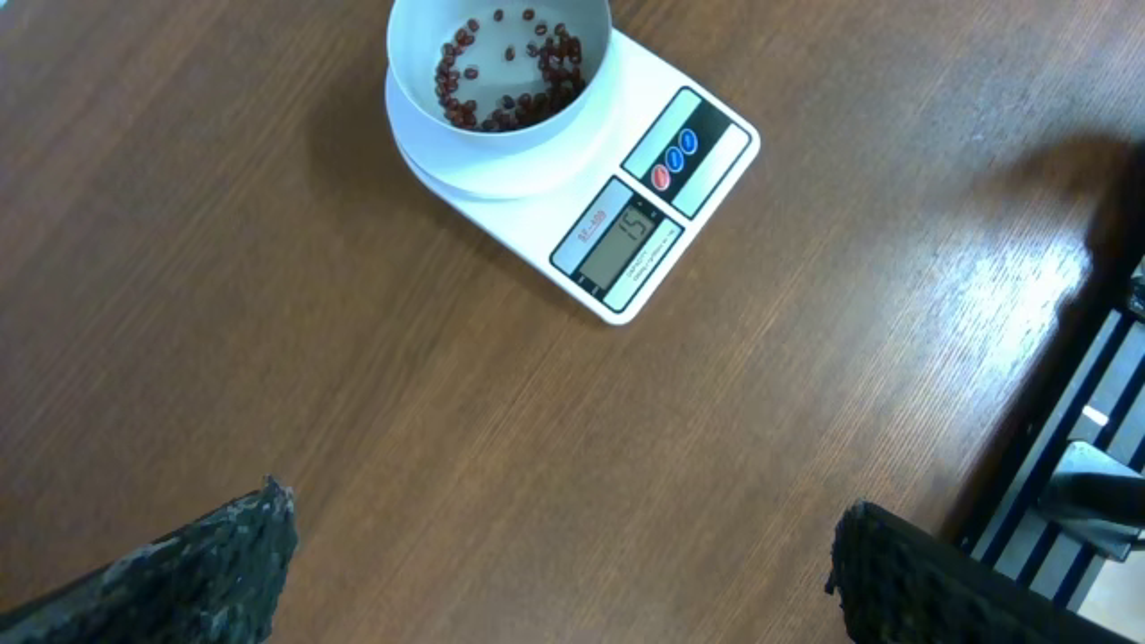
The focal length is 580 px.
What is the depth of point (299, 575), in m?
0.353
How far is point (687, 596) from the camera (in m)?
0.338
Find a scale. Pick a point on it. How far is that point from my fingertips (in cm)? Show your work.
Where the fingertips would meet: pixel (567, 529), depth ≈ 9.5 cm
Scale: pixel (598, 203), depth ≈ 35.5 cm
Forward = object depth − fingertip depth = 35.5 − 9.5 = 26.0 cm
Right of the fingertips ≈ 1.6 cm
Down from the fingertips ≈ -10.7 cm
Straight-line distance = √(forward² + right² + down²) = √(26.0² + 1.6² + (-10.7)²) = 28.2 cm
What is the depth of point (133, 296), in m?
0.388
